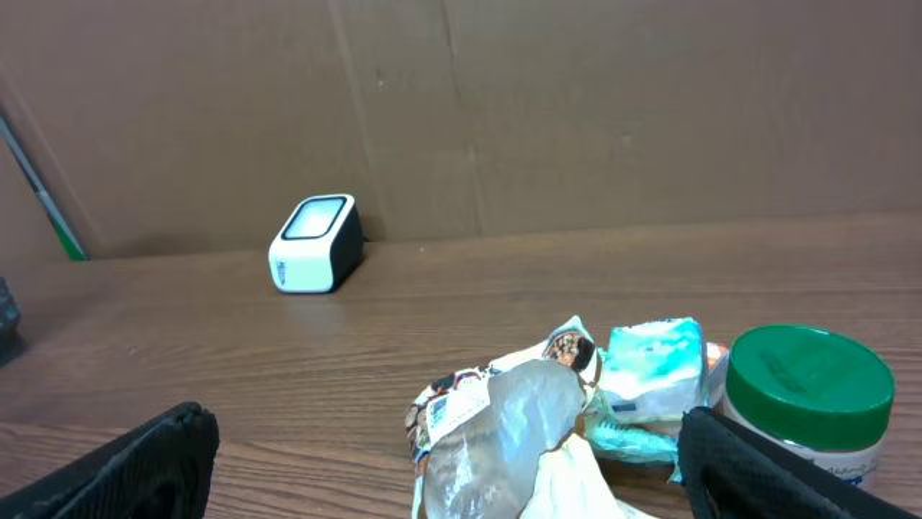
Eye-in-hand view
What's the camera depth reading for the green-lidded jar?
21.4 cm
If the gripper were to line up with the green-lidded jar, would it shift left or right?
right
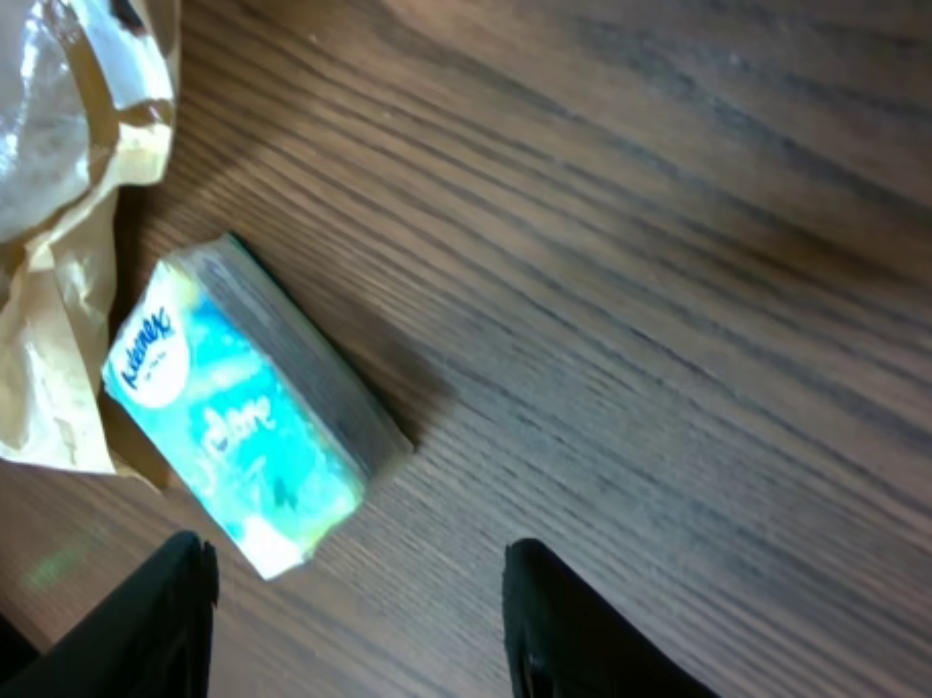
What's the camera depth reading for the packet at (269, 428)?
15.3 cm
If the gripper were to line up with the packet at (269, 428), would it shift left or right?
left
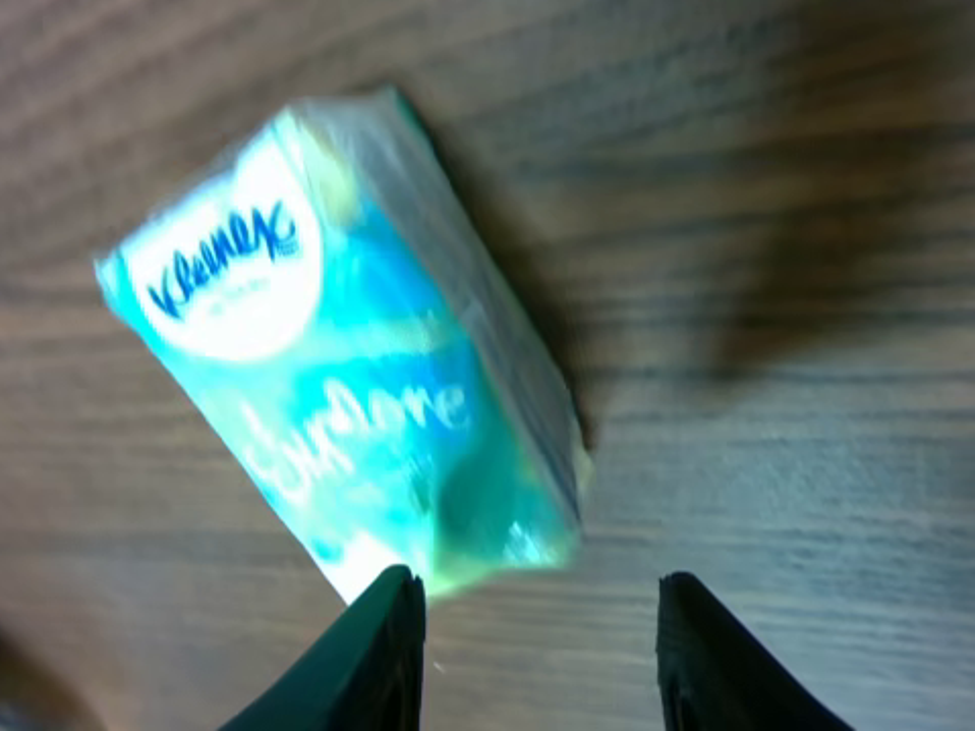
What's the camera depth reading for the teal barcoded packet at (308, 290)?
8.8 cm
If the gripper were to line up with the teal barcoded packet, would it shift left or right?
left
